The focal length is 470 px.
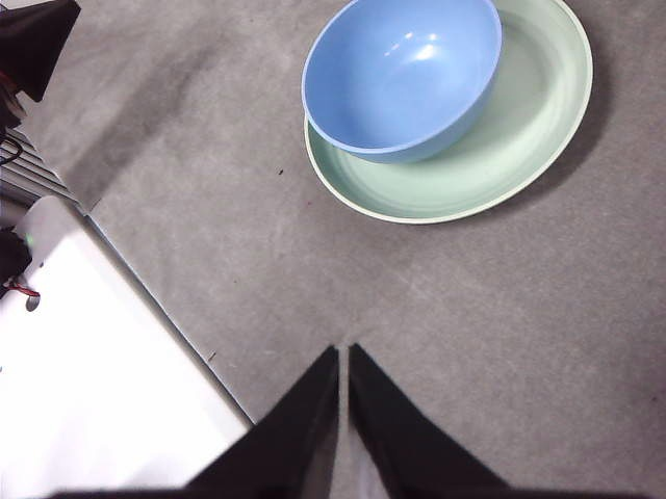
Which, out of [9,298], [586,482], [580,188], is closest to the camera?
[586,482]

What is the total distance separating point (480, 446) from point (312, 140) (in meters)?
0.235

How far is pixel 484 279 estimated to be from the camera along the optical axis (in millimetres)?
300

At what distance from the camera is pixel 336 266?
344 millimetres

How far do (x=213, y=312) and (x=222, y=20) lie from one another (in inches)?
12.06

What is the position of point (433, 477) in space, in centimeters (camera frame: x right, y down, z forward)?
(1.3, 3.3, 6.8)

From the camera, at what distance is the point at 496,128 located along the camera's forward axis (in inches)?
12.75

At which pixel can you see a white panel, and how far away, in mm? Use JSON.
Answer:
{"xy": [94, 385], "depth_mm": 394}

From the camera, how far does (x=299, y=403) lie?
9.0cm

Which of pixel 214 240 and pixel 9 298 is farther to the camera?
pixel 9 298

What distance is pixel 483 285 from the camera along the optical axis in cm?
29.9

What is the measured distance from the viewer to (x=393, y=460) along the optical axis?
7.2cm

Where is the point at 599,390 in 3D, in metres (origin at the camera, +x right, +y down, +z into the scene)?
(0.141, 0.078, 0.258)

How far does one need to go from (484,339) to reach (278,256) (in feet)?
0.542

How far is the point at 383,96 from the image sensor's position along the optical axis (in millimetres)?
362

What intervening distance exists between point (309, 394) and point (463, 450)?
0.032m

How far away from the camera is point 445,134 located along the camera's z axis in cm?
28.7

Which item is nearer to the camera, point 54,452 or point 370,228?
point 370,228
